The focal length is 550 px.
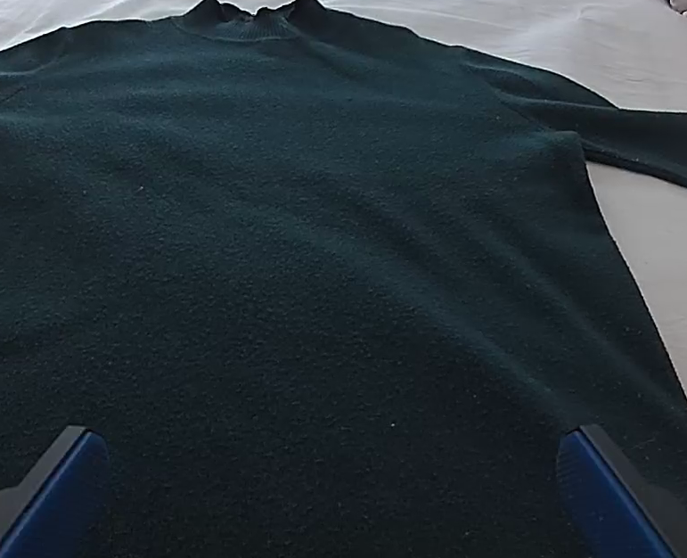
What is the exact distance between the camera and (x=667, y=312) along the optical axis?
288mm

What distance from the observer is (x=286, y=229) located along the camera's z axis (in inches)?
11.55

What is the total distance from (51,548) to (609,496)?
10.0 cm

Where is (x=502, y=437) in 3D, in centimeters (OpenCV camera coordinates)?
(6.9, 6.8, 22.2)

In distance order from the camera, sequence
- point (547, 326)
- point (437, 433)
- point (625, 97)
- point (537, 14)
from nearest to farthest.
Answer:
point (437, 433) → point (547, 326) → point (625, 97) → point (537, 14)

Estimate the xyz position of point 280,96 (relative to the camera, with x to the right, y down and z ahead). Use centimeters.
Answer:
(-4.7, -13.7, 39.1)

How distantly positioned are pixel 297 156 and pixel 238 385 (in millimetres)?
168

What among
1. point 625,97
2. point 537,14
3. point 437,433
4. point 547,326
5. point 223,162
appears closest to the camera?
point 437,433

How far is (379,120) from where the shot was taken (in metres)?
0.376

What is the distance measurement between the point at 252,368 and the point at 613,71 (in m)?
0.522

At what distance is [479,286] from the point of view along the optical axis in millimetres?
280

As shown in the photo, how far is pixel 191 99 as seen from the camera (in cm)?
37.6

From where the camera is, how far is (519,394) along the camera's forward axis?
9.30 inches

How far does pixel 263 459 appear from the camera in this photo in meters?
0.208

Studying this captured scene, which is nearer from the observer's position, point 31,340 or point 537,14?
point 31,340

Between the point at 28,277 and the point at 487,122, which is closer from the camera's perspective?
the point at 28,277

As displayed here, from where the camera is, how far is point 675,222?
1.138 feet

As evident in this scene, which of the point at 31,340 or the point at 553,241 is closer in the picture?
the point at 31,340

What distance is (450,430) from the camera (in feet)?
0.731

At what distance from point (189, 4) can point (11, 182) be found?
325 mm

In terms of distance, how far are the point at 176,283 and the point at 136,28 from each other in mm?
324

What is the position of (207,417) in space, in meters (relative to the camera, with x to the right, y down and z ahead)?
(-0.057, 0.058, 0.217)

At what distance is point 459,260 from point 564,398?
9.5 centimetres
